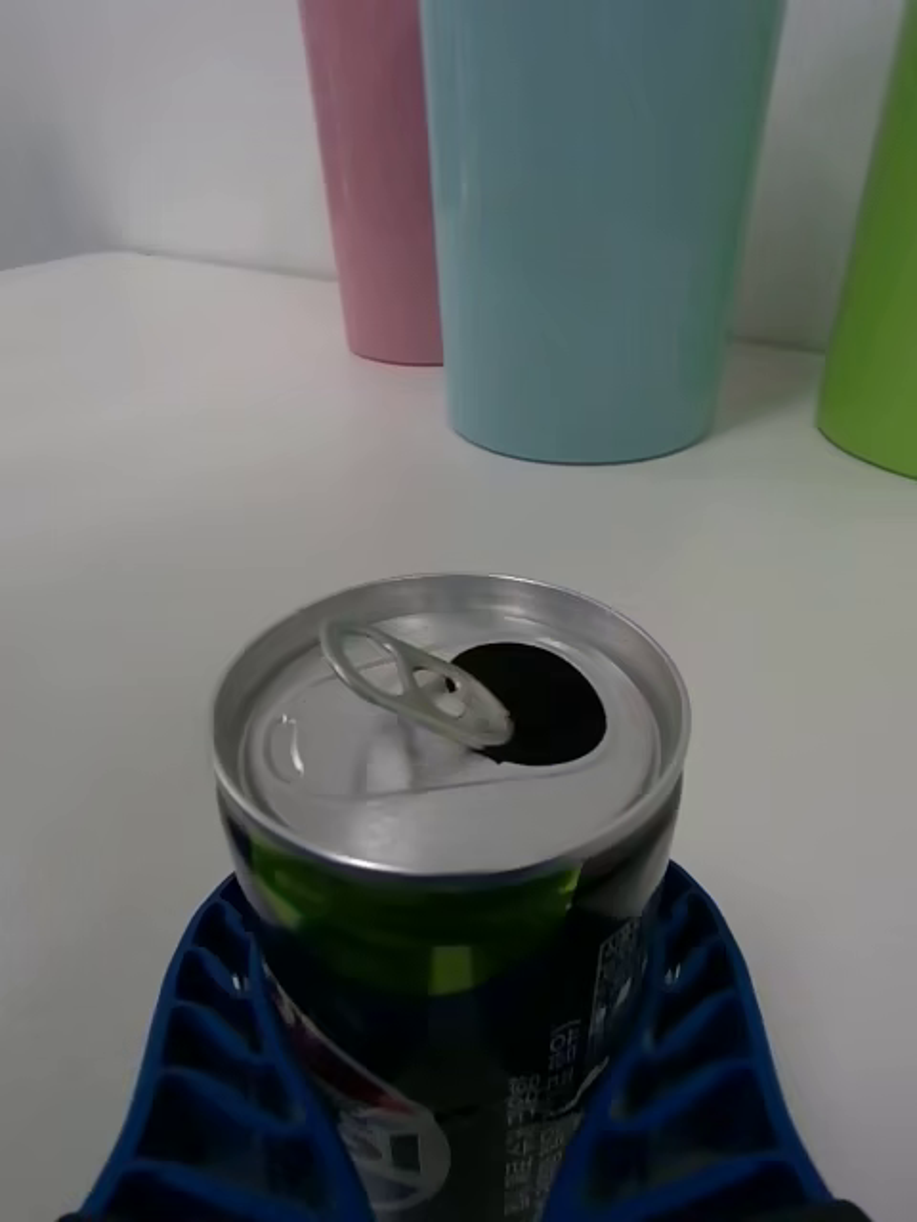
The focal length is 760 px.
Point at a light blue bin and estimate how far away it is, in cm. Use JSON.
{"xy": [593, 210], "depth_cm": 30.5}
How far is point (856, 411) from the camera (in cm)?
35.8
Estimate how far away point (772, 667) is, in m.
0.241
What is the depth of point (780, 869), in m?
0.180
